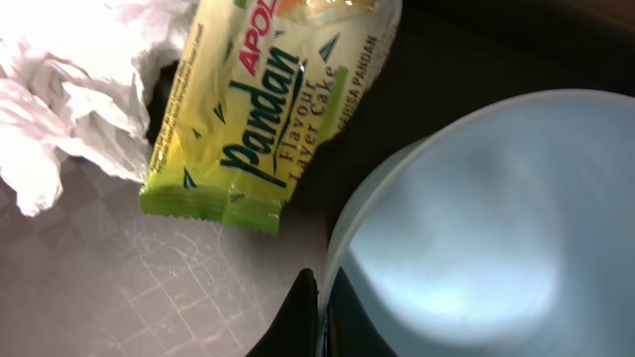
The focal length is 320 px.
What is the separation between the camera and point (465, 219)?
0.411 ft

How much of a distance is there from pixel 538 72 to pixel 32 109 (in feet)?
0.545

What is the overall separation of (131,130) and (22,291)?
3.14 inches

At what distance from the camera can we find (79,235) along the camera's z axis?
113 mm

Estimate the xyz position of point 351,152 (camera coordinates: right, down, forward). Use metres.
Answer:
(0.014, -0.009, 0.120)

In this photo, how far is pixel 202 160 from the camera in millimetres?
98

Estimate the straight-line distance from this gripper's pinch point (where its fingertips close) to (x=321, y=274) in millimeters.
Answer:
31

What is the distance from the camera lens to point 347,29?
0.328ft

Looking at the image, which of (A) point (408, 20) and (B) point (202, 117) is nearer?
(B) point (202, 117)

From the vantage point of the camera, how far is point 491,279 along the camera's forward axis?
0.429ft

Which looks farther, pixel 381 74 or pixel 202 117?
pixel 381 74

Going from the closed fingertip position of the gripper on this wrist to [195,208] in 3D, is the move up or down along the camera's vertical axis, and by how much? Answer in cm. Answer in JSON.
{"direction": "up", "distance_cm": 2.5}

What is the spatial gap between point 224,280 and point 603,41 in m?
0.173

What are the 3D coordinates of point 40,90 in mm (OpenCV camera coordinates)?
(-71, -22, 82)

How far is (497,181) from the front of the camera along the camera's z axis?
0.122 meters

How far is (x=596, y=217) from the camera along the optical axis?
117mm

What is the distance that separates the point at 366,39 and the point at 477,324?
12.1 centimetres

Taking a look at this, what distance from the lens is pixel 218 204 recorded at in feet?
0.348

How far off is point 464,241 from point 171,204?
0.356ft

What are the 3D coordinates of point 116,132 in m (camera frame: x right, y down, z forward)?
(-0.054, -0.012, 0.087)

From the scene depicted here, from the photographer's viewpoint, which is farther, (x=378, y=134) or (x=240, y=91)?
(x=378, y=134)

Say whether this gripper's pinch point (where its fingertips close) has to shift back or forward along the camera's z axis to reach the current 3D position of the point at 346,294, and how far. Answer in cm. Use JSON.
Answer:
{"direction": "back", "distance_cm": 2.0}

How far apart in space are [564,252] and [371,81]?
4.03 inches

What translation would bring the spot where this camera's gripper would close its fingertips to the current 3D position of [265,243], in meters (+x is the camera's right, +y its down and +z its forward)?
(-0.018, -0.010, 0.027)

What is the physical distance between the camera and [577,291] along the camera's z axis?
0.409ft
